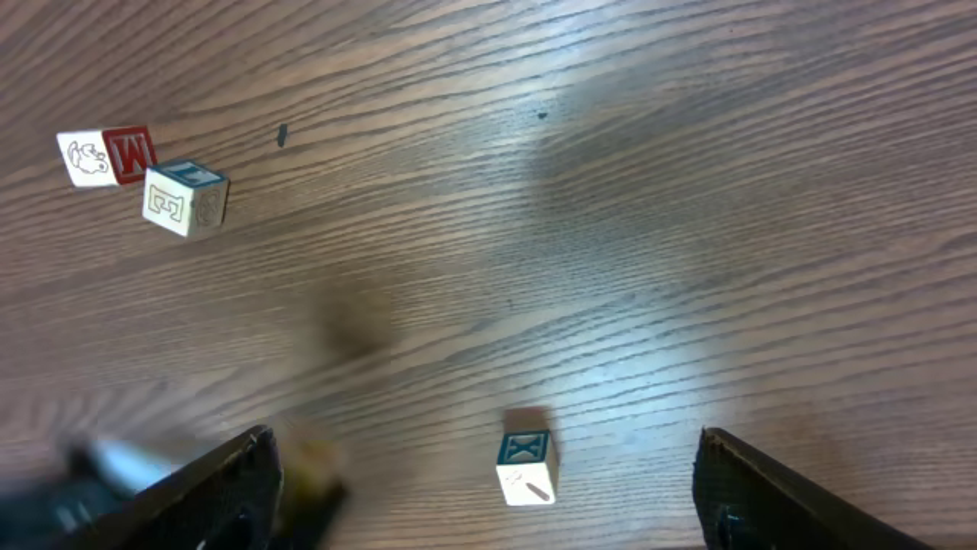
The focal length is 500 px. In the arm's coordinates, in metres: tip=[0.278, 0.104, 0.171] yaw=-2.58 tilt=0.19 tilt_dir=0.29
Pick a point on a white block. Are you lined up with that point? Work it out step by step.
White block: at (527, 466)
Going straight down, the gripper lands at: (548, 216)
Offset right in the picture ≈ -0.003 m
Offset up in the picture ≈ -0.140 m
Picture right, in the arm's axes = (cos(yaw), sin(yaw)) = (cos(-2.58), sin(-2.58)) = (-0.846, -0.533)
Picture up, in the arm's axes = (-sin(yaw), cos(yaw)) = (0.533, -0.846)
Move = offset right × picture right + offset up × picture up = -0.003 × (-0.846, -0.533) + (-0.140) × (0.533, -0.846) = (-0.072, 0.120) m
Goal = tip + move = (0.278, 0.104) + (-0.072, 0.120) = (0.206, 0.224) m
Distance to move = √((-0.072)² + 0.120²) = 0.140 m
Lined up (within 0.02 m)? 0.140 ≥ 0.02, so no
